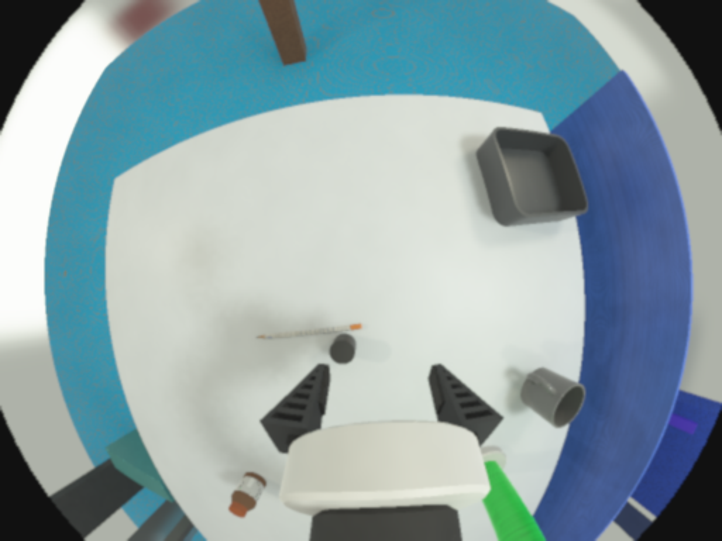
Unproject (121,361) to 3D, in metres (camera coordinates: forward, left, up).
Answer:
(0.306, 0.518, -0.197)

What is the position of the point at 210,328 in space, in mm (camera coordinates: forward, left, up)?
(304, 225, -88)

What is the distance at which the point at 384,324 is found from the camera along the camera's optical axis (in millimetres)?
299

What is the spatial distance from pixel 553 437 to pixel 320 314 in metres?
0.51

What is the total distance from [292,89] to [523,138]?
1374 mm

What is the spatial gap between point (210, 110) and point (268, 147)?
1.45 metres

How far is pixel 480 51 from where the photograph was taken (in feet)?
3.59

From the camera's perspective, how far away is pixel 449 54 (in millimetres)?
1095

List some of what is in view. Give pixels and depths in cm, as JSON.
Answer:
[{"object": "cylinder", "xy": [343, 348], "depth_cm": 26.3}, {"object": "mug", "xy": [550, 400], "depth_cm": 21.7}, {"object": "bottle", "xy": [247, 493], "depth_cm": 23.6}, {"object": "bin", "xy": [532, 178], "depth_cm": 30.0}, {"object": "pencil", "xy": [312, 331], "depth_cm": 29.4}]

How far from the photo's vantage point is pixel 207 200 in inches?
12.31

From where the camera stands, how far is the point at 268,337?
29.5 cm

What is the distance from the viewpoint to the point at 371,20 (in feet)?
3.69

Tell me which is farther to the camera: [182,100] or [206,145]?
[182,100]

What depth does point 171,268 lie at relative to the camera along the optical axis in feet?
1.02

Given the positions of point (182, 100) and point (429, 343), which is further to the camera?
point (182, 100)

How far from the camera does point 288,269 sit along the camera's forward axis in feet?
1.00

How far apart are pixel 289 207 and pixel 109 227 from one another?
47.2 centimetres

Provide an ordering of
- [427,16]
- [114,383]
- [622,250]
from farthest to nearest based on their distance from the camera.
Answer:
[427,16] → [114,383] → [622,250]
